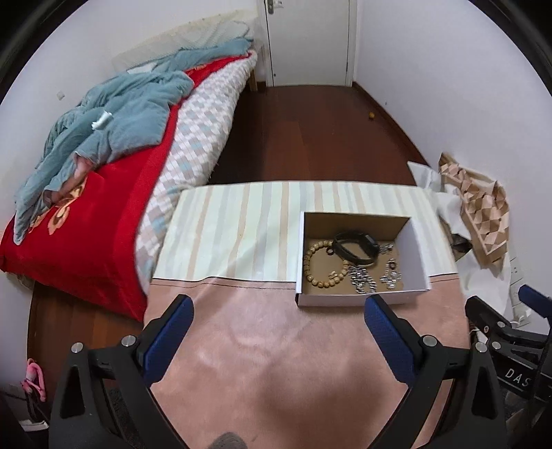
In three-dimensional space, how far apart are the spot at (242, 316) and the striped cloth located at (242, 228) in inches?

around 6.1 inches

In three-dimensional space, how far apart are the white cardboard box located at (419, 256) and the wooden floor located at (311, 138) in inches?

around 46.5 inches

In three-dimensional space, how far apart are the pink tabletop located at (276, 345) and the spot at (228, 214) in inches?

around 9.8 inches

In three-dimensional space, how far apart are the spot at (327, 91) and the spot at (394, 98) in inches?

around 30.9 inches

